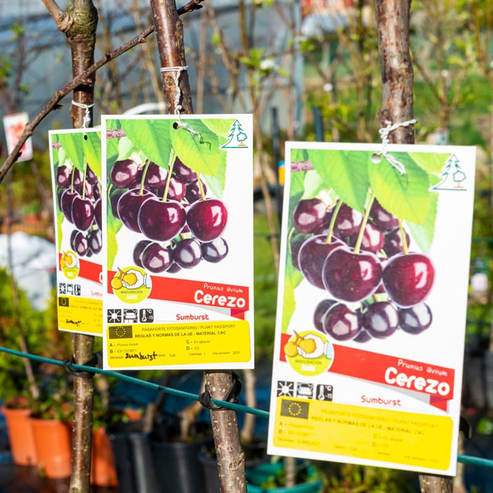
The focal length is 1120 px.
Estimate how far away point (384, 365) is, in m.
0.651
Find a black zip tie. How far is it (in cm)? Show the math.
Position in the image: (227, 398)
Edges: (203, 405), (241, 384)
Size in the image = sqrt((241 - 203)^2 + (405 - 384)^2) = 43 px
Physical size ≈ 2.8 cm
Depth = focal length * physical size / size in the image = 1120 * 2.8 / 43 = 72.9 cm
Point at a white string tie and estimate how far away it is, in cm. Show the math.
Position in the image: (387, 141)
Edges: (388, 161), (395, 123)
Size in the image = sqrt((395 - 388)^2 + (161 - 123)^2) = 39 px
Physical size ≈ 2.3 cm
Depth = focal length * physical size / size in the image = 1120 * 2.3 / 39 = 66.1 cm
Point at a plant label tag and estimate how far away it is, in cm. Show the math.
Position in the image: (373, 304)
Edges: (363, 462), (381, 146)
Size in the image = sqrt((381 - 363)^2 + (462 - 146)^2) = 317 px
Physical size ≈ 18.4 cm
Depth = focal length * physical size / size in the image = 1120 * 18.4 / 317 = 65.0 cm
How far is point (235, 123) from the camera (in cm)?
70.5
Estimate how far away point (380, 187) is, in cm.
65.4
